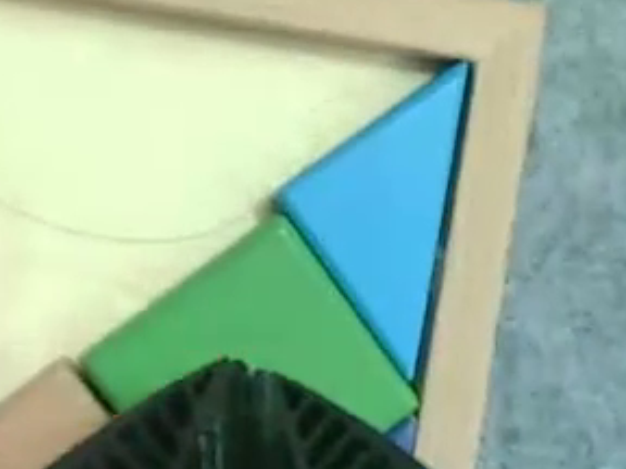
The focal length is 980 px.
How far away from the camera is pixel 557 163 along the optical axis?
0.529 ft

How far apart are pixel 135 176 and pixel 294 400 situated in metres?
0.045

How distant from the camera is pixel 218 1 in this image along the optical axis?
0.468 ft

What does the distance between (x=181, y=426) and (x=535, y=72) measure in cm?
7.7

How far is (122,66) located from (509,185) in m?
0.061

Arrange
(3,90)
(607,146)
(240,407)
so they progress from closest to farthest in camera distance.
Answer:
(240,407), (3,90), (607,146)

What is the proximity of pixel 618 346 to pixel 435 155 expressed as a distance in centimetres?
4.8

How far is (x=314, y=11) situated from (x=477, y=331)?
54 mm

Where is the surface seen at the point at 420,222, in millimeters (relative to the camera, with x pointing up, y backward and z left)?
(2, -147, -16)

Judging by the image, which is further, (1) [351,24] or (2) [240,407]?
(1) [351,24]

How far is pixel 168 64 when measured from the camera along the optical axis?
0.146m

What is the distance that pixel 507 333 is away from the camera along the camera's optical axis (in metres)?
0.161

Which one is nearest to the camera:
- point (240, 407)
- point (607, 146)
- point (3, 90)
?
point (240, 407)

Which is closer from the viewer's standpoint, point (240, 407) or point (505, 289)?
point (240, 407)

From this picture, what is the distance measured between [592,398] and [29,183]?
97mm

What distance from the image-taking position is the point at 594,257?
0.163m

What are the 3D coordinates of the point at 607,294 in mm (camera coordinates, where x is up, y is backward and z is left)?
(-10, -163, -49)

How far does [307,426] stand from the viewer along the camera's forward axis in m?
0.117

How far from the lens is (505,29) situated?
0.149 metres

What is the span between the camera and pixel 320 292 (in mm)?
145

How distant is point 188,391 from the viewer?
0.389ft

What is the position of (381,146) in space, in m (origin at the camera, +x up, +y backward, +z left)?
(0.013, -0.146, -0.010)

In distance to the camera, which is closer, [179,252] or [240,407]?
[240,407]
